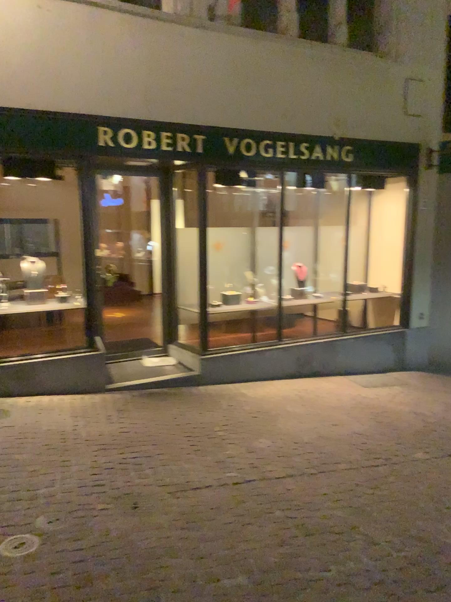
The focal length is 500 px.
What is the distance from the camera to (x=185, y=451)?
4.07 metres

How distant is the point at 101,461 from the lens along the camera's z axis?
12.3 ft

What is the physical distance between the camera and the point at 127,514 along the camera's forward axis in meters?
3.04

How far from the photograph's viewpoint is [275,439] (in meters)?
4.45

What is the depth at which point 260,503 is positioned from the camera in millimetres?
3309

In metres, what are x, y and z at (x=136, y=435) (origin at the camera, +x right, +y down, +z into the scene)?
(-0.76, 1.21, 4.30)

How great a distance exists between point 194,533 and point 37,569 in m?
0.86

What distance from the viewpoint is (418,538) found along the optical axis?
3.02 meters

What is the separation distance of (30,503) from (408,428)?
354 centimetres

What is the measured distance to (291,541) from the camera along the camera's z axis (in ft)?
9.47

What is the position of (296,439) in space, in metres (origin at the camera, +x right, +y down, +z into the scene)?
(0.64, 1.30, 4.48)

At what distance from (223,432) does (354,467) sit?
120 centimetres

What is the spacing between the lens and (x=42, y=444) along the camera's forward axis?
12.9ft

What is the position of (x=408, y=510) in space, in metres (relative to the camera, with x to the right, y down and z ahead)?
(1.24, 1.45, 3.36)

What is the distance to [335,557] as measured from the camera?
275 cm
